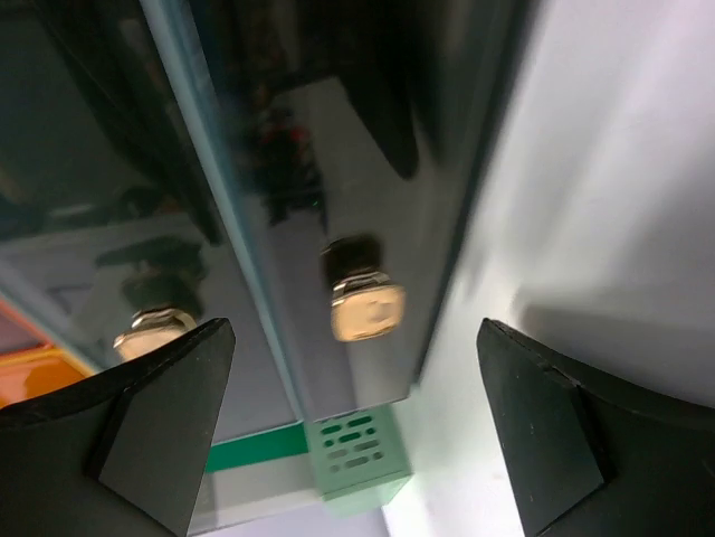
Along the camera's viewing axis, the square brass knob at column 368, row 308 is seventeen centimetres out.
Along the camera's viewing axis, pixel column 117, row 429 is eight centimetres out.
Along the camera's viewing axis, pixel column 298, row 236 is fifteen centimetres out.
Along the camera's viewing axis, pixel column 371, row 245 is sixteen centimetres out.
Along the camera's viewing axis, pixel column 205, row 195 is thirteen centimetres out.
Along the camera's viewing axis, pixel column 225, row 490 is forty-one centimetres out.
